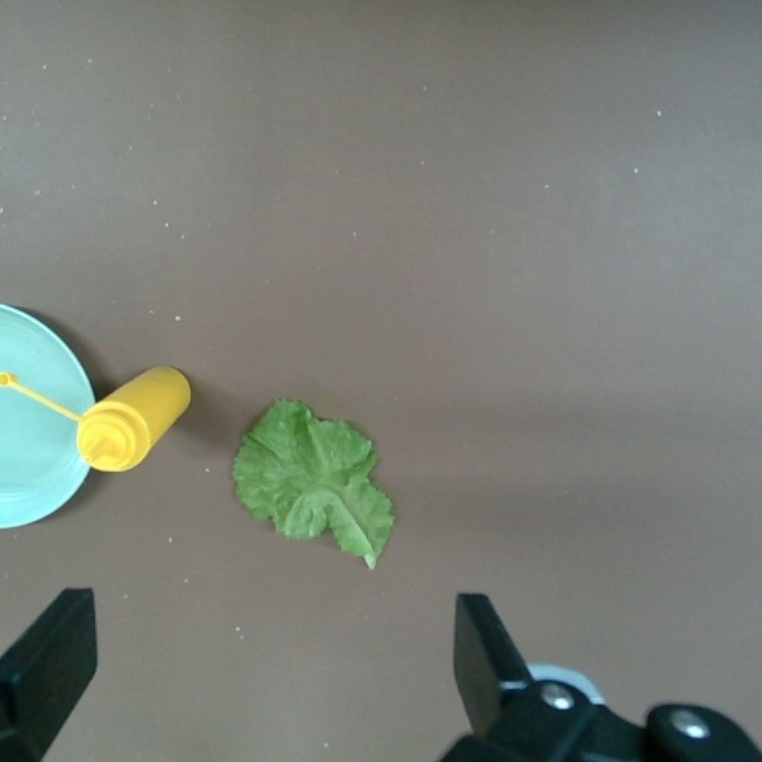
To shift a digital zoom from framing the yellow squeeze bottle near [121, 427] to framing the lettuce leaf, which horizontal direction must the view pan in the image, right or left?
A: left
B: right
B
If the lettuce leaf and the yellow squeeze bottle near [121, 427] were accidentally swapped, on which side of the yellow squeeze bottle near [121, 427] would the lettuce leaf then be, right or left?
A: left
B: right
A
